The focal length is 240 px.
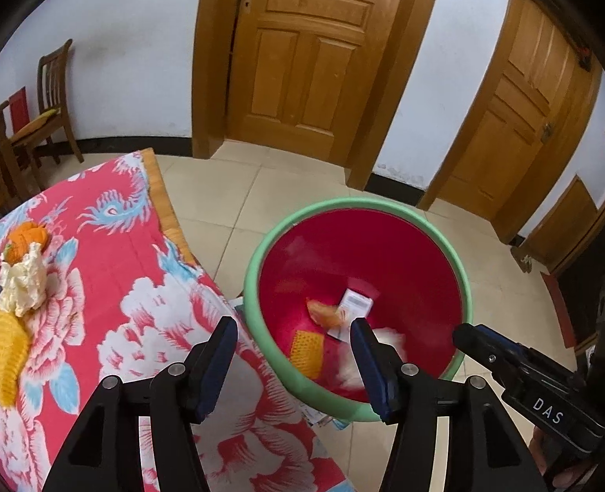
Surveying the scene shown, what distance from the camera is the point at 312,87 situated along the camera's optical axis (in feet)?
3.679

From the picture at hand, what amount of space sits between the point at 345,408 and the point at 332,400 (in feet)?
0.038

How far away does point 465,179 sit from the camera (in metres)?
1.353

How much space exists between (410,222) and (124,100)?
1.567 meters

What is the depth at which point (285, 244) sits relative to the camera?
0.273 meters

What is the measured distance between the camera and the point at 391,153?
1.136 meters

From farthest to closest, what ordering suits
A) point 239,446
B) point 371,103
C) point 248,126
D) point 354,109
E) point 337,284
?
1. point 248,126
2. point 354,109
3. point 371,103
4. point 337,284
5. point 239,446

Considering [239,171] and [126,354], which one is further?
[239,171]

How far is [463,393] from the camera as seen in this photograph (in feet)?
0.195

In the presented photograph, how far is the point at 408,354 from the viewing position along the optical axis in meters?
0.304

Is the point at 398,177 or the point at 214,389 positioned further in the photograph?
the point at 398,177

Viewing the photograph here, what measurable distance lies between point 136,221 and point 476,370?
1.193 m

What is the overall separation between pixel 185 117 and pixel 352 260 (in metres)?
1.227

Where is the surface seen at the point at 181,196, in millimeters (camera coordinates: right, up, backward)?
(-567, 240, -1022)

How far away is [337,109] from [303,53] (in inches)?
14.93

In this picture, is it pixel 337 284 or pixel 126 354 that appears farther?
pixel 337 284

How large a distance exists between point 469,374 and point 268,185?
1.279 metres

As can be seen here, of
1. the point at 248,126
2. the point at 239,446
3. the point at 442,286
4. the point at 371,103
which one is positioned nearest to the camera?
the point at 239,446

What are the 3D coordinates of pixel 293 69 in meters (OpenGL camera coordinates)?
(-0.042, 0.955, -1.058)

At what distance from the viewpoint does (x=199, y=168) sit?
3.863 ft

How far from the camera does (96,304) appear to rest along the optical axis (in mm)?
131

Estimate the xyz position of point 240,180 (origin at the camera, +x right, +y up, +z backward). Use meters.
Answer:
(-0.308, 0.330, -1.163)

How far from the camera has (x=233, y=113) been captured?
1270 millimetres
